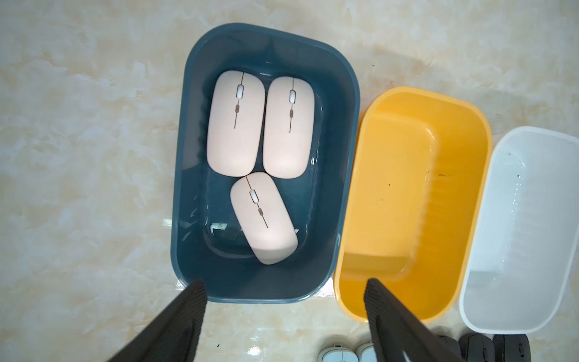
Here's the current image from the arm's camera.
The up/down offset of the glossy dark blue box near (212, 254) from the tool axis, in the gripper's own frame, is 102 mm down.
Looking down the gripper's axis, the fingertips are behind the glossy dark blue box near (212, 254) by 119 mm.
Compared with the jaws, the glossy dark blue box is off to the left.
